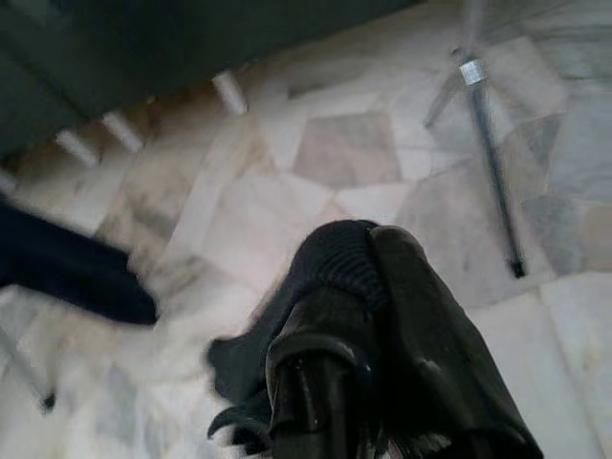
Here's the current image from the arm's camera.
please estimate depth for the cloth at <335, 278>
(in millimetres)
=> 67 millimetres.
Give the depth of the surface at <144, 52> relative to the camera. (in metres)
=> 0.963 metres.
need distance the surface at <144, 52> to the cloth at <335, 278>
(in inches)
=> 42.5 inches.
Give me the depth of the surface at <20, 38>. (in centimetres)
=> 91.2 centimetres.
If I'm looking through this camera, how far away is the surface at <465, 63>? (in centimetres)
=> 62.4 centimetres.
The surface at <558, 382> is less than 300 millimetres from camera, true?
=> Nope.
